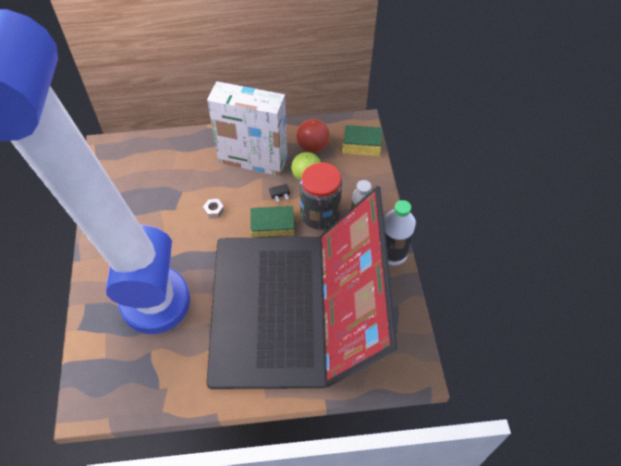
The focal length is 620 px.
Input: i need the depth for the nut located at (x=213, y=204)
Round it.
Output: Estimated at 1.4 meters.
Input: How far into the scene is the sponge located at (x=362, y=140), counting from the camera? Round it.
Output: About 1.5 meters from the camera.
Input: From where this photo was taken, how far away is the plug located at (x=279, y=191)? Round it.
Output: It's 1.4 meters away.
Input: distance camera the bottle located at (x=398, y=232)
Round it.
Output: Its depth is about 1.2 meters.
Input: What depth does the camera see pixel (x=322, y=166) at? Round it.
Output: Pixel (x=322, y=166) sits about 1.3 meters away.
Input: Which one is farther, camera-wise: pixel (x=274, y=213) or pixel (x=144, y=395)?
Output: Pixel (x=274, y=213) is the more distant one.
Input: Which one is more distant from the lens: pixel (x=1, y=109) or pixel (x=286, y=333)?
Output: Pixel (x=286, y=333) is further away.
